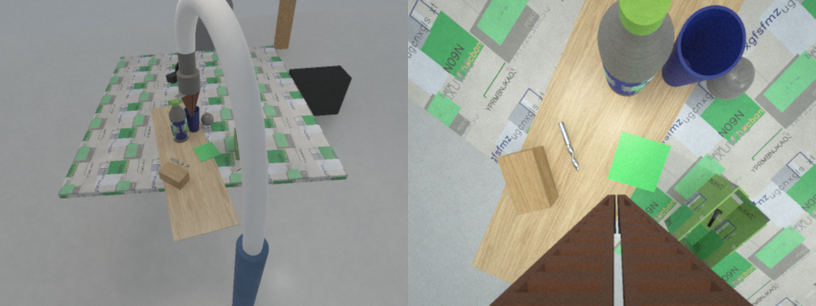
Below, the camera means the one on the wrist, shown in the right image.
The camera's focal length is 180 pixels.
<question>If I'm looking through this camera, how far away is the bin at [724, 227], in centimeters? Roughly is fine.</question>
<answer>Approximately 31 cm.</answer>
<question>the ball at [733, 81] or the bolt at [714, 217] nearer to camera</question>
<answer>The ball.</answer>
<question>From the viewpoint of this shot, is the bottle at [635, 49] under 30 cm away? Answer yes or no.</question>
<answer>Yes.</answer>
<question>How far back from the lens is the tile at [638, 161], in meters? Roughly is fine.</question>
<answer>Approximately 0.30 m.</answer>
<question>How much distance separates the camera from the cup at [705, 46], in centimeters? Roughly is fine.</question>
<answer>Approximately 22 cm.</answer>
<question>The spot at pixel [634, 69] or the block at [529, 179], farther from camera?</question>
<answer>The block at [529, 179].</answer>
